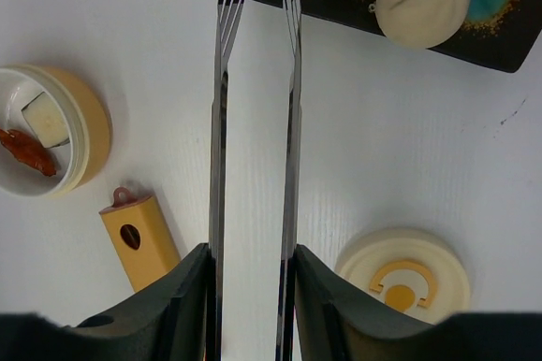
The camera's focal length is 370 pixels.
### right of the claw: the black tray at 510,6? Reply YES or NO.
YES

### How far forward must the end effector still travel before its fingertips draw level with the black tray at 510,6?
About 17.9 cm, forward only.

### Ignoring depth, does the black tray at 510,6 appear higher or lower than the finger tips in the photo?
In the photo, the black tray at 510,6 appears higher than the finger tips.

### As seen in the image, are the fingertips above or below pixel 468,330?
In the image, the fingertips are above pixel 468,330.

